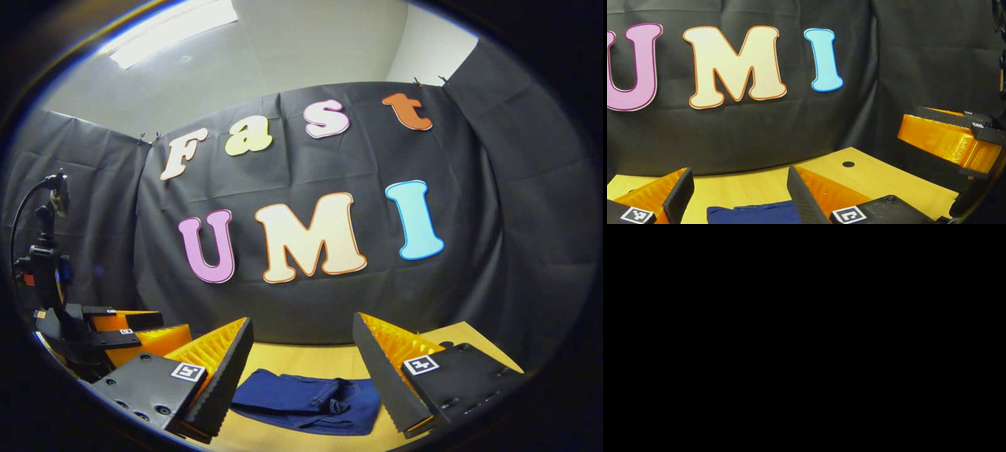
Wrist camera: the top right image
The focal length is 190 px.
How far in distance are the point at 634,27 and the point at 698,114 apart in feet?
1.221

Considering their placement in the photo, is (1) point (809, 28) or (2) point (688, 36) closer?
(2) point (688, 36)

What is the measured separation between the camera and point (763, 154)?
0.686 m

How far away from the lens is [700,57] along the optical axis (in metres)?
0.448

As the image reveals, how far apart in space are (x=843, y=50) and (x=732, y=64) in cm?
45.7

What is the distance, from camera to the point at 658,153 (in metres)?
0.477

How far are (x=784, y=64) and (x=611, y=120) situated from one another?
2.076 feet

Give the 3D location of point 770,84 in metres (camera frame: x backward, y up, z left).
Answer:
(-0.591, 0.101, 0.115)

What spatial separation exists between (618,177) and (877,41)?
4.397 feet

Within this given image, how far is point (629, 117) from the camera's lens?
386 millimetres

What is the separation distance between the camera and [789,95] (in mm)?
649

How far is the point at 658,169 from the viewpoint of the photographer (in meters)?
0.497

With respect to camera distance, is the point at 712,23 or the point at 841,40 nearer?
the point at 712,23

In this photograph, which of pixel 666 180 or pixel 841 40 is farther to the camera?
pixel 841 40

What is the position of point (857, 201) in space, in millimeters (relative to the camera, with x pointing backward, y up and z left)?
(-100, -61, -36)

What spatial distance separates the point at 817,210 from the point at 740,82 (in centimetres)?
52.0

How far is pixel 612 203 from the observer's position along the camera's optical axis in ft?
0.140

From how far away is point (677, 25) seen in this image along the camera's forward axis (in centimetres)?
37.6

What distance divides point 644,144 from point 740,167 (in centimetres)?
36.8

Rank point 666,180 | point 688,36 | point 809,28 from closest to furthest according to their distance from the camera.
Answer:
point 666,180 → point 688,36 → point 809,28

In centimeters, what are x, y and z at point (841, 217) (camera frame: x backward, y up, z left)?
(-7.7, -5.7, -2.2)

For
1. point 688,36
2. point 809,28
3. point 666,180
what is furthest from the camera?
point 809,28

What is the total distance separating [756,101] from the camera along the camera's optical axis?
58.7 centimetres
